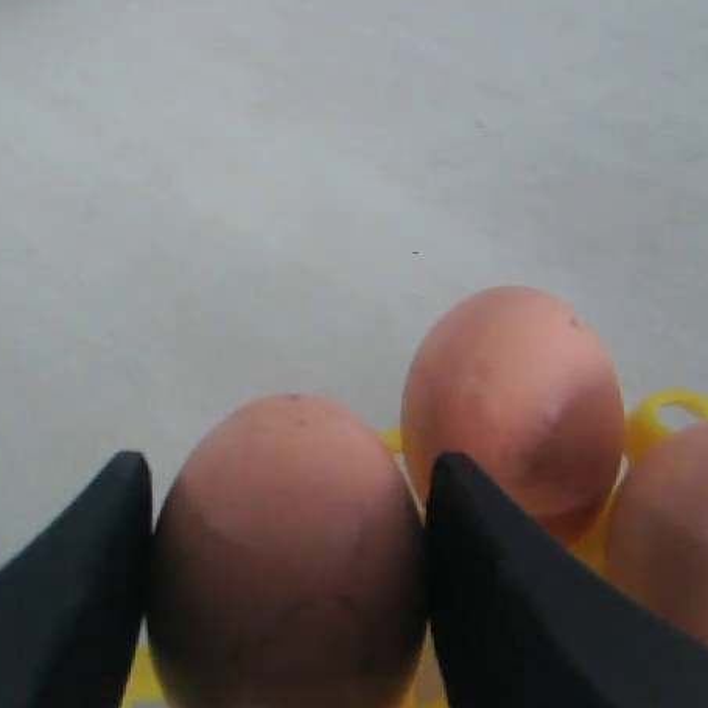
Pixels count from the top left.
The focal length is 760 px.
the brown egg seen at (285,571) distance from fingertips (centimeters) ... 2.5
